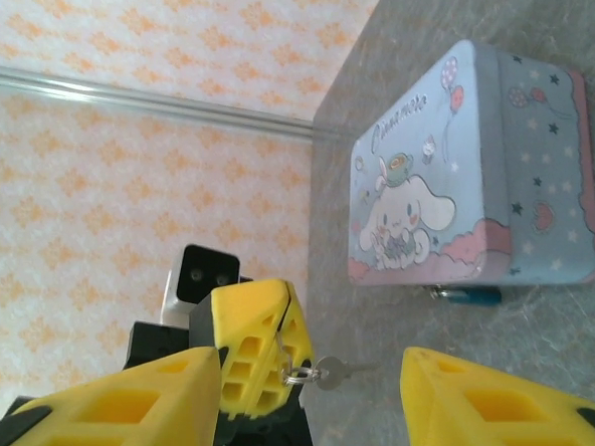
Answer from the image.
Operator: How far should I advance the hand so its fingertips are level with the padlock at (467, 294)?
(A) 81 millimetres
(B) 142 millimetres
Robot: (B)
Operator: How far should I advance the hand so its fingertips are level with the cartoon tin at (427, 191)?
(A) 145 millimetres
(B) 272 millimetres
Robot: (A)
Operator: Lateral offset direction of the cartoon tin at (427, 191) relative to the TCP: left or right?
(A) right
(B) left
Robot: (A)
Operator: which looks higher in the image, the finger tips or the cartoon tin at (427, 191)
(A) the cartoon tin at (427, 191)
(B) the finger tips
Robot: (A)
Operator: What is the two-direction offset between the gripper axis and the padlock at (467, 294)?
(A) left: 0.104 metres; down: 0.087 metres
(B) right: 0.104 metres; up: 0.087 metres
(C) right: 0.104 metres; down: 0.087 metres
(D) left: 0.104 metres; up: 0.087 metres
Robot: (C)
